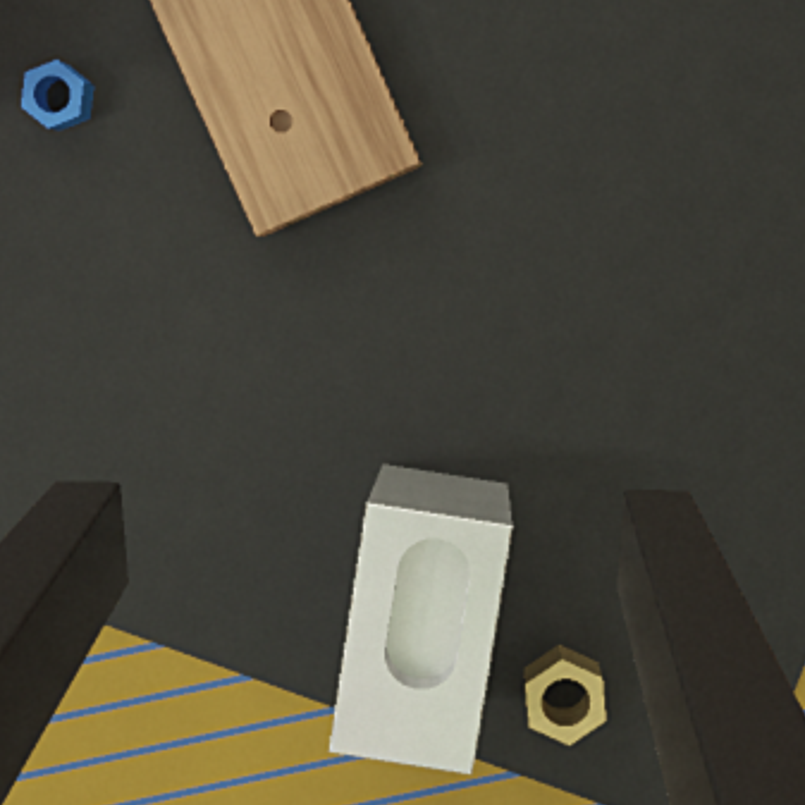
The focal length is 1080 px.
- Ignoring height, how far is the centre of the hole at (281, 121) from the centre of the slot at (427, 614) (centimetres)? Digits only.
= 15.6
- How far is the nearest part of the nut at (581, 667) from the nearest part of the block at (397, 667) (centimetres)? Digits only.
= 1.6
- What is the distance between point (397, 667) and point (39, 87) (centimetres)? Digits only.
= 21.9
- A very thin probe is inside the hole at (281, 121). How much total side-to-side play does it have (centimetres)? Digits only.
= 0.8
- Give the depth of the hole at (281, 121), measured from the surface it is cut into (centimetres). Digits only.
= 0.4
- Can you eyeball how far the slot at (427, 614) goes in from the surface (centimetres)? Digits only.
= 0.8
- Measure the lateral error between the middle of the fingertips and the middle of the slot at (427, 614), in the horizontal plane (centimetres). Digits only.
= 7.8
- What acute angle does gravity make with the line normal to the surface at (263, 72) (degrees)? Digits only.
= 0
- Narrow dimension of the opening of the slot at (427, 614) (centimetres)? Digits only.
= 2.2
